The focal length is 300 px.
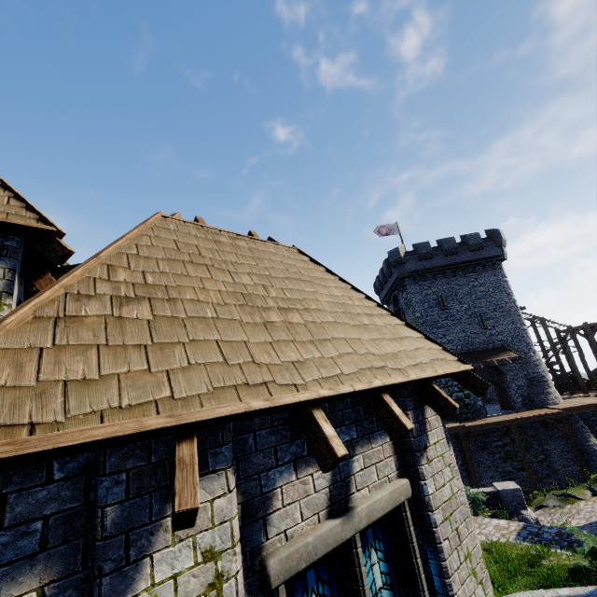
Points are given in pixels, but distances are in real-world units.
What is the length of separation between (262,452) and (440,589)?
326 cm

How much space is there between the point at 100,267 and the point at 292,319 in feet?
7.55

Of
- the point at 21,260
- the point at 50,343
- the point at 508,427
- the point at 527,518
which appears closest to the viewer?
the point at 50,343

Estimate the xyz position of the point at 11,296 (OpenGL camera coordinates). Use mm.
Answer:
(-4163, 34, -4332)

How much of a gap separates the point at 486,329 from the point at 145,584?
107 ft

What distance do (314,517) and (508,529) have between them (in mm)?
12695

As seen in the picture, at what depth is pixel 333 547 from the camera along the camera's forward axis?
301cm

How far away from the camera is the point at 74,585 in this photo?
190cm

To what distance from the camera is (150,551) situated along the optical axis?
2041 mm

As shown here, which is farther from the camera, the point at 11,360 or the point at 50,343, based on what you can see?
the point at 50,343

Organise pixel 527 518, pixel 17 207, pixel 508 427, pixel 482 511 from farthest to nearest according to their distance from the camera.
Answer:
pixel 508 427, pixel 527 518, pixel 482 511, pixel 17 207

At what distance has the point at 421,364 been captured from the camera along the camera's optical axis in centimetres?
489

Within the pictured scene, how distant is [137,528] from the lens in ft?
6.68

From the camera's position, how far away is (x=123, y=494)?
205 cm

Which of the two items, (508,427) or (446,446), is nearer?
(446,446)

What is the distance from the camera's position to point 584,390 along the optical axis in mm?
28875

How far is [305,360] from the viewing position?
138 inches

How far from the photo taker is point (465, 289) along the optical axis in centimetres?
2973

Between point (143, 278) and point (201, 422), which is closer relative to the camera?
point (201, 422)

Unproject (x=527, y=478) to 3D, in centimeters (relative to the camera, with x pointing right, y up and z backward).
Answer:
(1828, -1433, -2383)

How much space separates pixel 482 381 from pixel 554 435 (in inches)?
1111

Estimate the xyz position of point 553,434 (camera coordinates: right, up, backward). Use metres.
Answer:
(21.35, -11.36, -24.98)

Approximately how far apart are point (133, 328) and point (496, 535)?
14.5 metres
